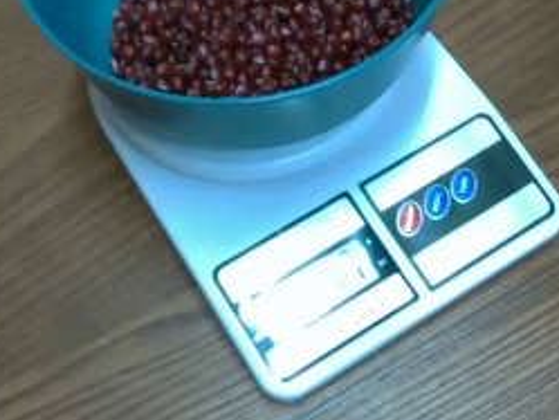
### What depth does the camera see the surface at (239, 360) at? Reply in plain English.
Roughly 30.8 centimetres.

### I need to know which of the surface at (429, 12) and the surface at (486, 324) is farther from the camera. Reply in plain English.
Probably the surface at (486, 324).

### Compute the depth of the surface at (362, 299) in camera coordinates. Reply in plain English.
I'd say 29.8 centimetres.

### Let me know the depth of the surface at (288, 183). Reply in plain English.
Maybe 31.7 centimetres.

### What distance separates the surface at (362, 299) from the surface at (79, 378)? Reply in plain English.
My estimate is 12.5 centimetres.

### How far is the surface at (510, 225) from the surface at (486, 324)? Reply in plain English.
Just about 4.4 centimetres.

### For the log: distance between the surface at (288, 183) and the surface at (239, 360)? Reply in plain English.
Close to 7.9 centimetres.

